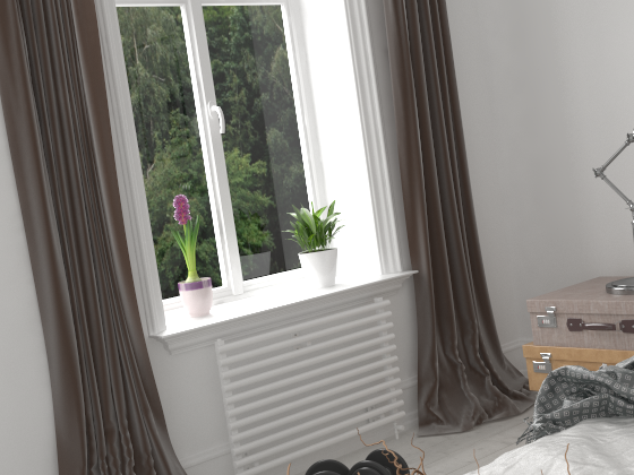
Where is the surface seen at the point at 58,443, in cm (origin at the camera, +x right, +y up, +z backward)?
(-85, -68, -326)

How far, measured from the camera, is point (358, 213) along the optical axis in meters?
4.40

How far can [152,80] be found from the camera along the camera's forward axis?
4004 millimetres

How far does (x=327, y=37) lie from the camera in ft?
14.3

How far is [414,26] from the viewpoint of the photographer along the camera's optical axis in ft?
14.2

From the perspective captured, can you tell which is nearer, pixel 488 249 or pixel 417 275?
pixel 417 275

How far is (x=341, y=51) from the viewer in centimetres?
432

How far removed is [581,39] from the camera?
440cm

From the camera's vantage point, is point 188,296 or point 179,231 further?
point 179,231

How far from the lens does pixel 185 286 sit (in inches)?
150

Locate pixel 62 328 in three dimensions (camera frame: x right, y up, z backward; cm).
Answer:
(-82, -30, -322)

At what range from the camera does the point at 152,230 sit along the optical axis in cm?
398

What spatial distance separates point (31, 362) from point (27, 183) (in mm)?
581

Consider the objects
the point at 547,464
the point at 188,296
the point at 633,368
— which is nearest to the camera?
the point at 547,464

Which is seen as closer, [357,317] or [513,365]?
[357,317]

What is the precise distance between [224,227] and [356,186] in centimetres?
62

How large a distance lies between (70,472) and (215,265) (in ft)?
3.92

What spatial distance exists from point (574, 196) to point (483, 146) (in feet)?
1.64

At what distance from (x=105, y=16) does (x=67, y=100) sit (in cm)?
37

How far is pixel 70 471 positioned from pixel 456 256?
77.7 inches

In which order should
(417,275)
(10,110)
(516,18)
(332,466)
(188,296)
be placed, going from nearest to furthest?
(10,110) → (332,466) → (188,296) → (417,275) → (516,18)

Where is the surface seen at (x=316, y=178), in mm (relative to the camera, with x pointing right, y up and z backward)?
(-3, 266, -4512)

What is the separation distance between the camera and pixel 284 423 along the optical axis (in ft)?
12.4
